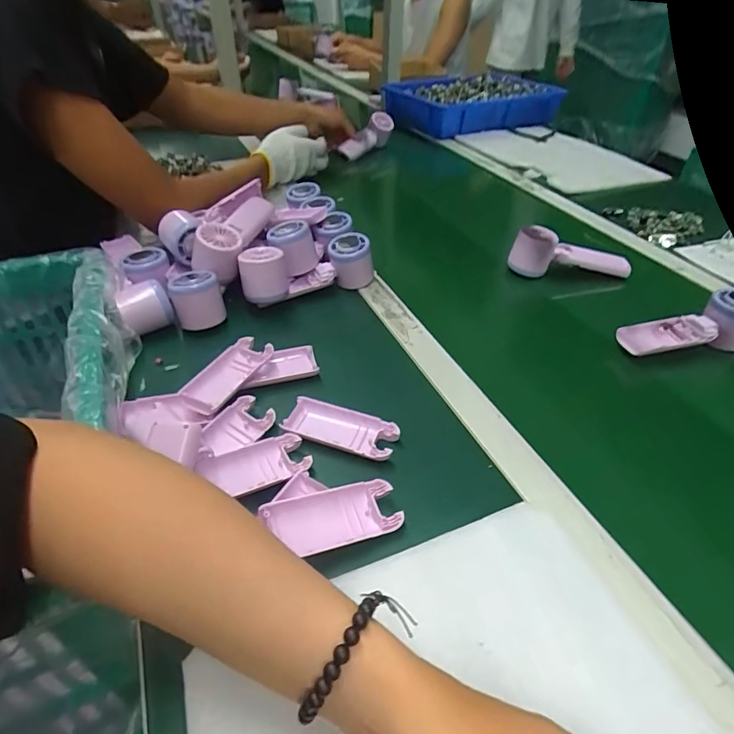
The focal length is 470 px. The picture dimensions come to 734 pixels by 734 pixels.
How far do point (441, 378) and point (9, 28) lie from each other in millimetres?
573

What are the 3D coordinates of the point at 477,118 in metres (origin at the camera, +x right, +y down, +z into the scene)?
(0.272, -0.612, 1.155)

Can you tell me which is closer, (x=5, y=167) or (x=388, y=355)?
(x=388, y=355)

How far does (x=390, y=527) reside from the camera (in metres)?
0.36

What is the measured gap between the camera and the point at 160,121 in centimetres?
108.4

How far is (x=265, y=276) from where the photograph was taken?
56.7 centimetres

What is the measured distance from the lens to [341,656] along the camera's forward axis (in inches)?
8.65

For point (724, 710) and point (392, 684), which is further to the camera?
point (724, 710)

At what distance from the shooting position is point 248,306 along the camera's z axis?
587 mm

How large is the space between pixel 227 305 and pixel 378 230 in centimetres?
101.8

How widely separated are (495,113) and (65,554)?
1.29m

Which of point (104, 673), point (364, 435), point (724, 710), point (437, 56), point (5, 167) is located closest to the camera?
point (724, 710)

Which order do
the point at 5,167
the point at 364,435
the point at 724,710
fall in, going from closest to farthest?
the point at 724,710 → the point at 364,435 → the point at 5,167

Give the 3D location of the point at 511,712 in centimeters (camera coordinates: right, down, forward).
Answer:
(6.7, 16.1, 21.8)

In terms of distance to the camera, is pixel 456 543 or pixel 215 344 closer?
pixel 456 543

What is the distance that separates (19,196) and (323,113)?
0.62 metres

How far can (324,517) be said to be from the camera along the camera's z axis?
13.73 inches

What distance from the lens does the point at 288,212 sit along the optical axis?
0.68m

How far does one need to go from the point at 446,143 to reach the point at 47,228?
912mm

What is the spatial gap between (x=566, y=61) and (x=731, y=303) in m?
2.36

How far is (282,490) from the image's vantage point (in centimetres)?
38.4

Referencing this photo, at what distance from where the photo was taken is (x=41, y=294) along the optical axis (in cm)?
59.3

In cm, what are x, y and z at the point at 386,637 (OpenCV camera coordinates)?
(1.0, 13.4, 23.3)
